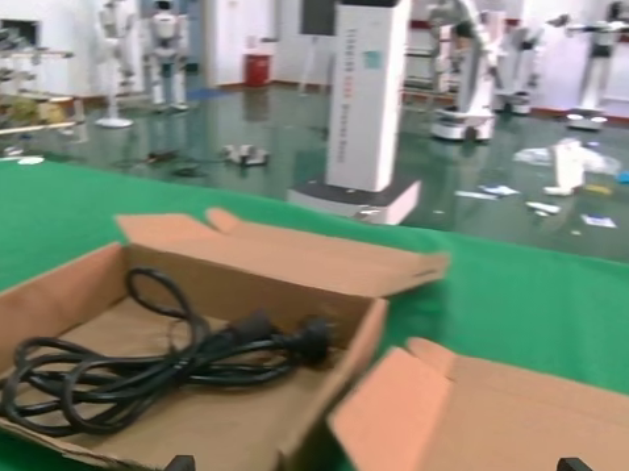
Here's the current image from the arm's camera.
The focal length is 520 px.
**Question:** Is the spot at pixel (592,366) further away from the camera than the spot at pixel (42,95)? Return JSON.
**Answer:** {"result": false}

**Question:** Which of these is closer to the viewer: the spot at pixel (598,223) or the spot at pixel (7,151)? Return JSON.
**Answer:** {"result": "spot at pixel (598,223)"}

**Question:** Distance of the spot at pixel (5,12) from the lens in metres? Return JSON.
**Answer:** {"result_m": 4.57}

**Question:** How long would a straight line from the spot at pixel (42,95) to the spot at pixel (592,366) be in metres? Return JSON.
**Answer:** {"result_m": 4.94}

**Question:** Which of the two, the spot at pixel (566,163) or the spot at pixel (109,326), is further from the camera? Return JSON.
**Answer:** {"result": "spot at pixel (566,163)"}

